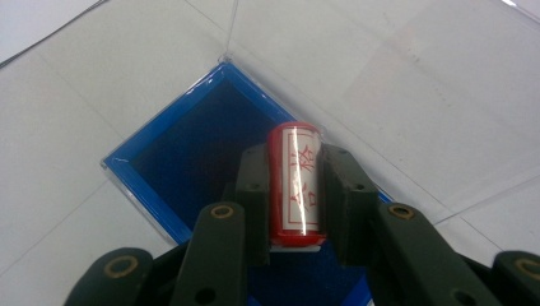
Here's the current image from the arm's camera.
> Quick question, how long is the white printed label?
34 mm
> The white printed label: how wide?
12 mm
